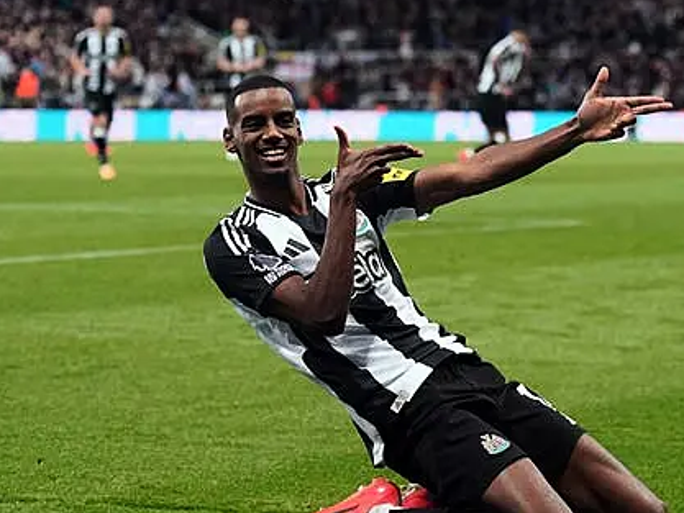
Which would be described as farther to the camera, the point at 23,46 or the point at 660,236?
the point at 23,46

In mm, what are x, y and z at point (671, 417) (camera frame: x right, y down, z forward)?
(1446, 705, 8444)

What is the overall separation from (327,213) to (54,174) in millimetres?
21832

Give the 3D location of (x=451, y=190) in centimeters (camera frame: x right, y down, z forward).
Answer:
(35, -21, 624)

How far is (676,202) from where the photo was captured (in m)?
23.0

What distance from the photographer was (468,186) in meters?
6.21

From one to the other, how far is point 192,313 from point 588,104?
6.33 m

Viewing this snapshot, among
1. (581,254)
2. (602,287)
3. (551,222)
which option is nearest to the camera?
(602,287)

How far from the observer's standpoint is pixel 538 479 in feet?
19.1

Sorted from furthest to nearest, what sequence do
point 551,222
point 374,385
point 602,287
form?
1. point 551,222
2. point 602,287
3. point 374,385

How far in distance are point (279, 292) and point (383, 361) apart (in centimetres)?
47

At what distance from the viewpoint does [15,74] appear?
48.8m

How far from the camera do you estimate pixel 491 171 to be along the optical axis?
20.2 ft

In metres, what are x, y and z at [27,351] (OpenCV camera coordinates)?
(-1.66, 0.50, 10.24)

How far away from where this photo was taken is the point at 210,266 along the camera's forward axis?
6.11 meters

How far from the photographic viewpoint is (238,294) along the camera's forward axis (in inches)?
235

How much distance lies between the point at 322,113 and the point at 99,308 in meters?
34.3

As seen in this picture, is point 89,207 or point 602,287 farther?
point 89,207

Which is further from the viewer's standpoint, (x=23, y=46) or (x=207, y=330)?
(x=23, y=46)

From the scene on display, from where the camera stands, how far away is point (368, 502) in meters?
6.03

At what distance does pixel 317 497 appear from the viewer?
22.2ft

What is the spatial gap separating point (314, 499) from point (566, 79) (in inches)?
1842

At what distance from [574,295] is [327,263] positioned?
25.5 ft
